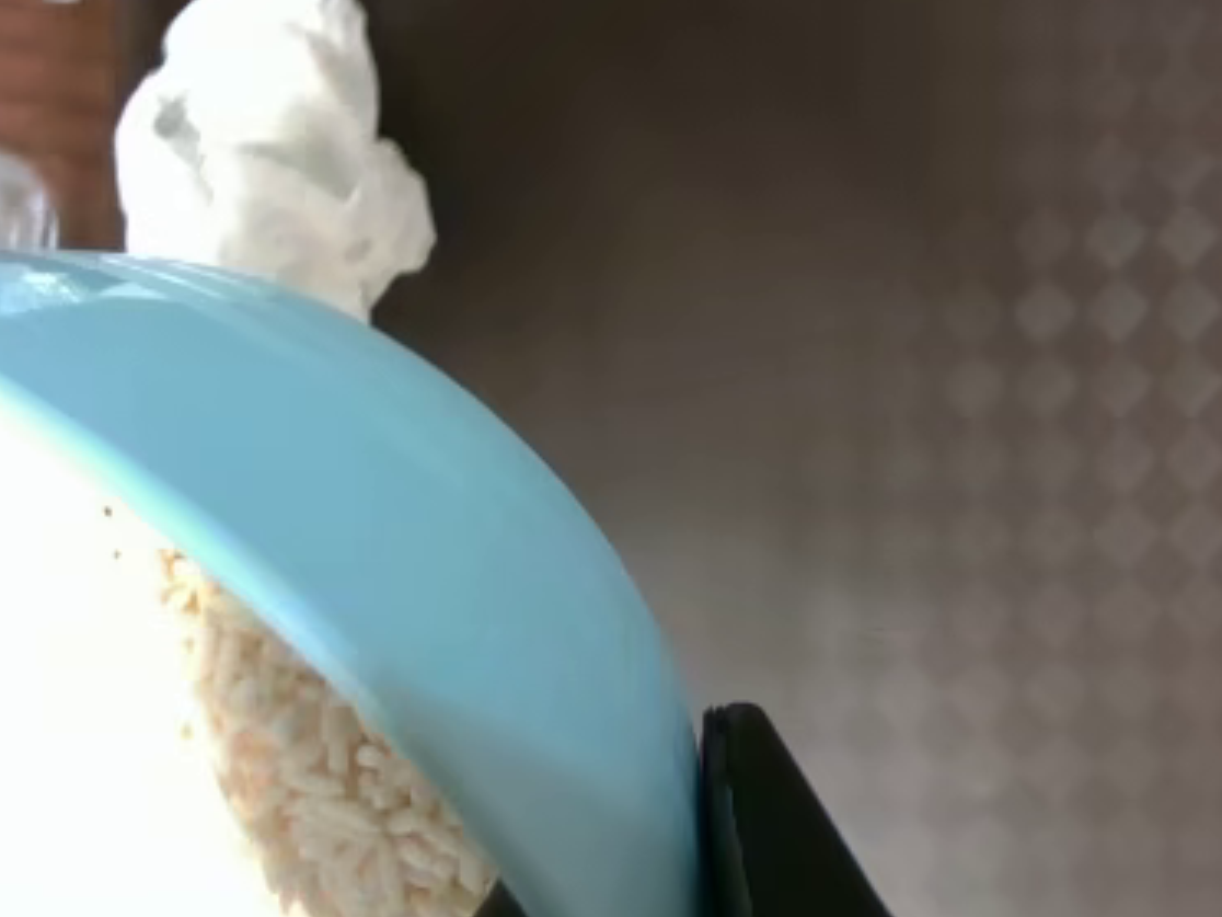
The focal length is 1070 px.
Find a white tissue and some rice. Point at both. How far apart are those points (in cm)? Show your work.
White tissue: at (267, 185), depth ~ 23.4 cm
Rice: at (320, 836), depth ~ 11.7 cm
Offset across the image ~ 10.6 cm
Depth offset = 23.4 - 11.7 = 11.7 cm
Distance = sqrt(offset across the image**2 + depth offset**2) = sqrt(10.6**2 + 11.7**2) = 15.8 cm
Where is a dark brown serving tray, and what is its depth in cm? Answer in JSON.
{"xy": [911, 93], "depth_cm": 25.3}
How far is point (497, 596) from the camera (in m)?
0.079
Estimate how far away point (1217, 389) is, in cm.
25.1
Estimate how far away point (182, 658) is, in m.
0.116
